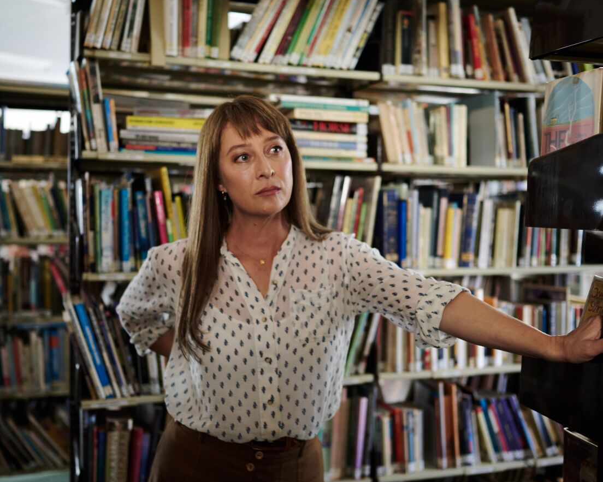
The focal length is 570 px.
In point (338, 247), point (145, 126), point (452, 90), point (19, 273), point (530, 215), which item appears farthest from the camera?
point (19, 273)

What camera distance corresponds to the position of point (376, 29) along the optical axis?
228 cm

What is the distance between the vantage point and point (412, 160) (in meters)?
2.34

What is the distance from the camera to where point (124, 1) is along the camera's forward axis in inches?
77.6

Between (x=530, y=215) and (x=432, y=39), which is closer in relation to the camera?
(x=530, y=215)

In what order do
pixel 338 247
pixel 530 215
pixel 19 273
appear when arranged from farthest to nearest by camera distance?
pixel 19 273
pixel 338 247
pixel 530 215

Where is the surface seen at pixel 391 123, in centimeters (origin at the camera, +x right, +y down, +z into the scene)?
(36, -48, 230)

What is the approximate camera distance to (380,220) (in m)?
2.27

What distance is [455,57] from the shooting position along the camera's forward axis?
2.33 metres

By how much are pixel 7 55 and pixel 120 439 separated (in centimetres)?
489

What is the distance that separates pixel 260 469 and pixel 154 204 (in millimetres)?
1104

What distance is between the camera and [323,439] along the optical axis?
222cm

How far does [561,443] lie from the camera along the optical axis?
2.49m

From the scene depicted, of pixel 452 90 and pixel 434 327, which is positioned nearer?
pixel 434 327

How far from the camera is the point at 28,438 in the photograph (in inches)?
131

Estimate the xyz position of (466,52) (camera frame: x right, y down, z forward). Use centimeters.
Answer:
(70, -79, 241)

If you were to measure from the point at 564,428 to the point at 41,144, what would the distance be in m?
3.38

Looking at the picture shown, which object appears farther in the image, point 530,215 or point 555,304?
point 555,304

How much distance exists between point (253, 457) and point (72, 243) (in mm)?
1139

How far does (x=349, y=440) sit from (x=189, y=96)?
153cm

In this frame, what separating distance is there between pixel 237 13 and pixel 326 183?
0.79 m

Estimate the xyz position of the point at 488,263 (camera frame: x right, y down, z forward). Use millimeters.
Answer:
(805, 99, 2453)

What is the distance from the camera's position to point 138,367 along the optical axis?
2.10 meters
